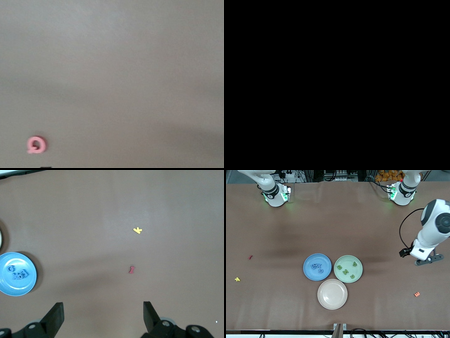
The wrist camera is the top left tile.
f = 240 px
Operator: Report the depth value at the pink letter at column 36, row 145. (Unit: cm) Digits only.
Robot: 46.3
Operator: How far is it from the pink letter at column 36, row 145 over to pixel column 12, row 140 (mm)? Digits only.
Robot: 46
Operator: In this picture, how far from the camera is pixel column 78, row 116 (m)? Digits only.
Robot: 0.438
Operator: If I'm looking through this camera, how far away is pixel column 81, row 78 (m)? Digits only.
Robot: 0.427
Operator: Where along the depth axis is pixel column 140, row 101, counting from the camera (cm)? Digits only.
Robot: 41.0
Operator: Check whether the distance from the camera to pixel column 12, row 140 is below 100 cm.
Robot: Yes.
